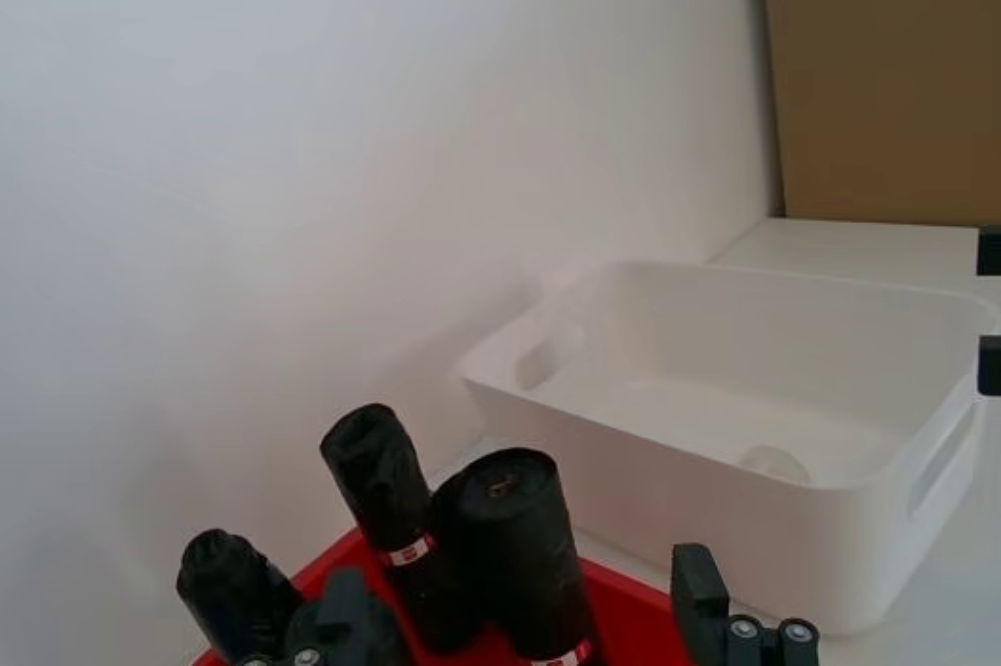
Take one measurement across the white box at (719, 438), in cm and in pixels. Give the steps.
Physical span ≈ 29.3 cm
Opposite edges: (479, 404), (970, 474)
Apparent span = √((970 − 479)² + (474 − 404)²) = 496 px
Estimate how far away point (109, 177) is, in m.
0.432
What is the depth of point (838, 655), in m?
0.386
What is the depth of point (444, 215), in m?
0.596
